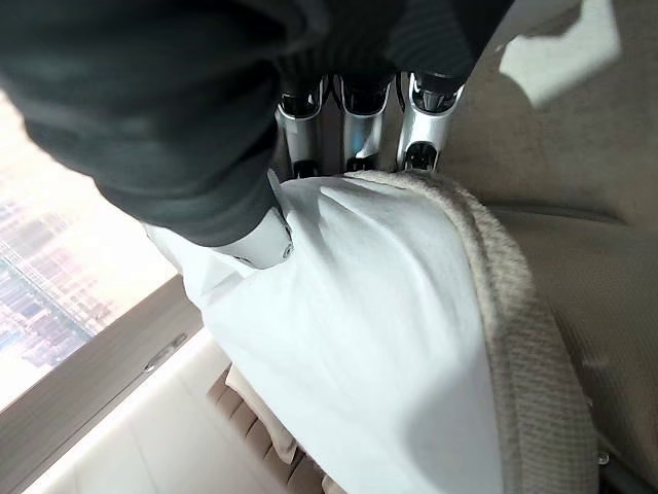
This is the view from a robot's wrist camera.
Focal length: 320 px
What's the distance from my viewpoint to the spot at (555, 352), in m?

Around 0.077 m.

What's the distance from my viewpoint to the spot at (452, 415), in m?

Around 0.087 m.

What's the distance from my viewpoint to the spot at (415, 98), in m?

Around 0.105 m.

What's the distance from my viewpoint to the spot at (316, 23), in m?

Around 0.063 m.

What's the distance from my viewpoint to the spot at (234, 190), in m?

Around 0.070 m.

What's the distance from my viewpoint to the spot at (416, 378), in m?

Around 0.090 m.

